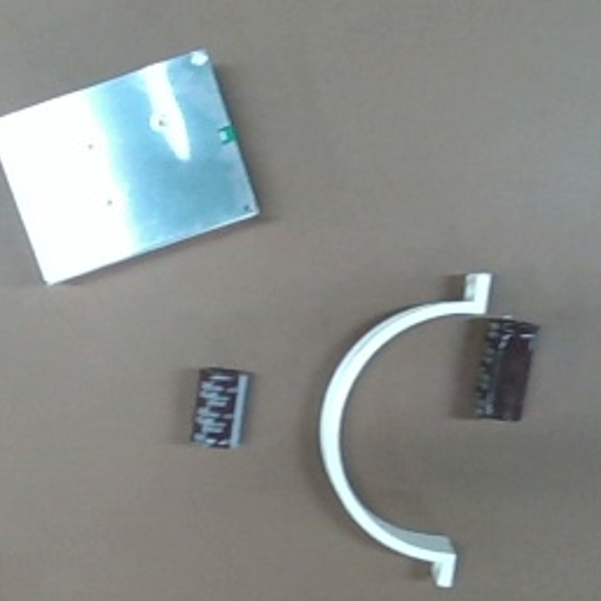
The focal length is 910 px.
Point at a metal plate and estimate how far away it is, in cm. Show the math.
Position in the image: (122, 167)
Opposite edges: (17, 203), (232, 131)
Apparent size = sqrt((232 - 17)^2 + (203 - 131)^2) = 227 px
True size ≈ 13.0 cm
Distance from the camera = focal length * true size / apparent size = 910 * 13.0 / 227 = 52.1 cm
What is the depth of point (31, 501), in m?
0.59
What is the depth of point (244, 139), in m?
0.56
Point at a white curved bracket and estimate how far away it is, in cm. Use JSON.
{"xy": [419, 546], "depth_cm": 57.3}
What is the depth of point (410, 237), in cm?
56.8
